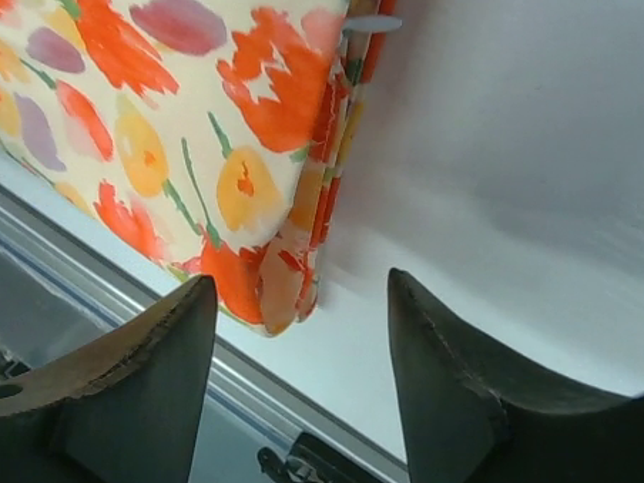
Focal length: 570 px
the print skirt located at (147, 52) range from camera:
151 mm
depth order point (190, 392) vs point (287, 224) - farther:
Point (287, 224)
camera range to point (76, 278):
393 mm
